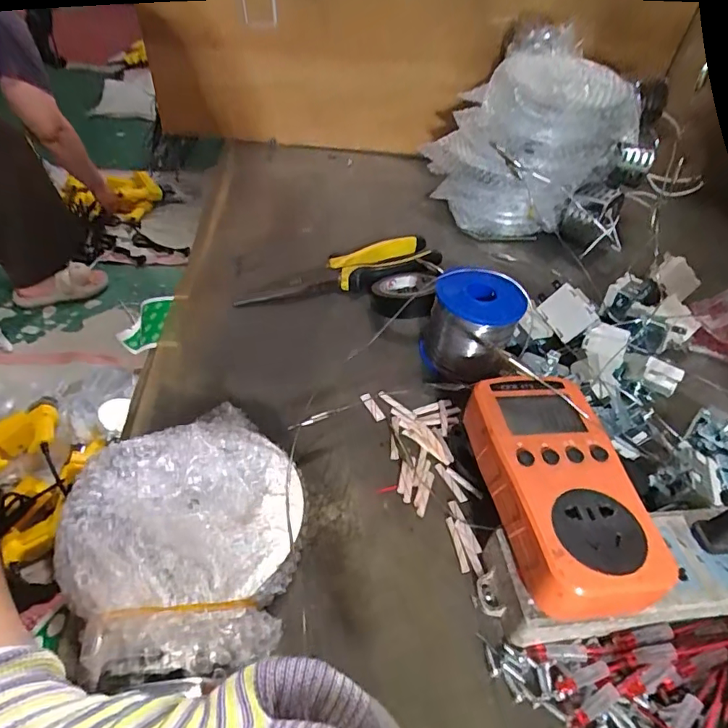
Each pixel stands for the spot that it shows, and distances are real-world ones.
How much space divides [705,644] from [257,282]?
0.380 metres

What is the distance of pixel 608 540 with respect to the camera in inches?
8.85

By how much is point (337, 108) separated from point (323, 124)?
8.4cm

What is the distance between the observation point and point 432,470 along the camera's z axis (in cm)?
31.9

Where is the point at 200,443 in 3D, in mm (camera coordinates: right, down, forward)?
(-86, 42, 258)

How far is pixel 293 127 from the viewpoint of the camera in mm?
789

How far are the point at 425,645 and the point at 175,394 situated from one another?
0.735 feet

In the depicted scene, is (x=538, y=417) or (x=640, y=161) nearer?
(x=538, y=417)

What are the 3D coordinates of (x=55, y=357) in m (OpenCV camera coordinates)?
(-0.817, -0.018, 1.305)

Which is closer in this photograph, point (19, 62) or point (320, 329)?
point (320, 329)

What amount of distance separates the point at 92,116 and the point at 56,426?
53.79 inches

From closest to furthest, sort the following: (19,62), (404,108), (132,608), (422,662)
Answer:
(132,608) → (422,662) → (404,108) → (19,62)

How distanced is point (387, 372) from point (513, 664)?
19.9 centimetres

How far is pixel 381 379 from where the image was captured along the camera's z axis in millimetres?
367

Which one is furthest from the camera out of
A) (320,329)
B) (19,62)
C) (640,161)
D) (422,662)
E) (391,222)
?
(19,62)

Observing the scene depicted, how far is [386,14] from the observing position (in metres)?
0.477

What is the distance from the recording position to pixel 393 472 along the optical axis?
315 mm

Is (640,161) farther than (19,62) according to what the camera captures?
No

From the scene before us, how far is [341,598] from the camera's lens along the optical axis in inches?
10.23

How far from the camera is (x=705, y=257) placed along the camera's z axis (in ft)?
1.829

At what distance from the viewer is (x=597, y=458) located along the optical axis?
0.258 m

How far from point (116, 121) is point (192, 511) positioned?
2.283 meters

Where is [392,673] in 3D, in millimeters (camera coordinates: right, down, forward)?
(14, 149, 237)
